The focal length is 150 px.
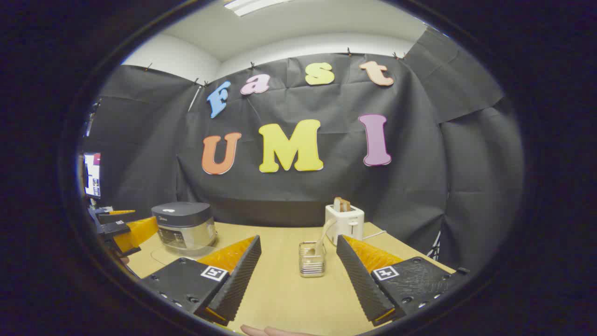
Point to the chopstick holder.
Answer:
(312, 259)

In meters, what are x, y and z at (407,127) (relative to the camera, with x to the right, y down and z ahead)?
(0.622, -0.348, 0.644)

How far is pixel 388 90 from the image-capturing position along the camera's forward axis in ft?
2.148

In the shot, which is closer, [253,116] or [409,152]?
[409,152]

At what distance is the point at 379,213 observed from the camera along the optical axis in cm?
72.5

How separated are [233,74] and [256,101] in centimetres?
50.1

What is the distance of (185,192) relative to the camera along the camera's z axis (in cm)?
82.8

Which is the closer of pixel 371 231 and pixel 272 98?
pixel 371 231

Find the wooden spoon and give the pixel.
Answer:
(319, 242)

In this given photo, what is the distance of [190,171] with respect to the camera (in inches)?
33.96

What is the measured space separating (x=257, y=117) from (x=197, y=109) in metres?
0.629

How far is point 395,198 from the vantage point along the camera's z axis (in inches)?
27.02

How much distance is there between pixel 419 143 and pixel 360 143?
354 mm

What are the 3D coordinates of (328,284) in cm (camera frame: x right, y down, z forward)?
(8.3, 29.7, 30.4)

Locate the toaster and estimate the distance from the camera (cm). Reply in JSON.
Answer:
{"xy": [344, 223], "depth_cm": 49.1}

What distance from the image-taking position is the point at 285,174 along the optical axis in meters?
0.804

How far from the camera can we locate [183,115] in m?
0.884

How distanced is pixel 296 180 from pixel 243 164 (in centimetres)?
33.0

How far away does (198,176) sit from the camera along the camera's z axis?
0.868 m
